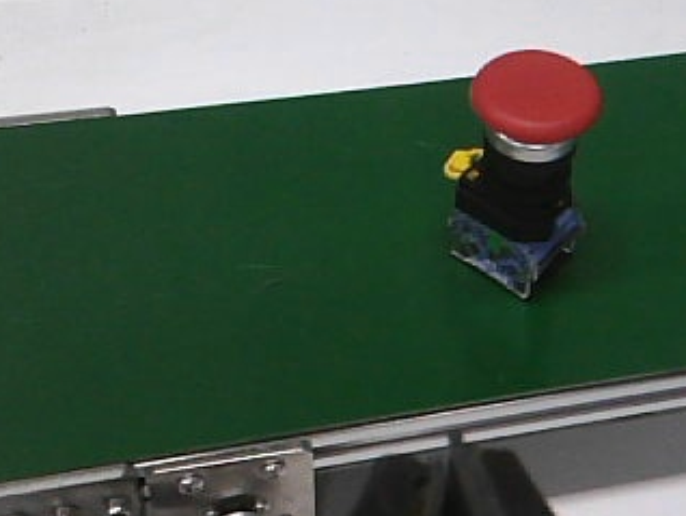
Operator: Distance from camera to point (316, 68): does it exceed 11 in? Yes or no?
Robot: yes
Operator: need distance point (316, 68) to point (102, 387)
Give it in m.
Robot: 0.246 m
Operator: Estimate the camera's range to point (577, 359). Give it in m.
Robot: 0.333 m
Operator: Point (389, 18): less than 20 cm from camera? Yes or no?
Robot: no
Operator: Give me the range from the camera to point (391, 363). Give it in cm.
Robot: 33.5 cm
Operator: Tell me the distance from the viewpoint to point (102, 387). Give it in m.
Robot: 0.333 m
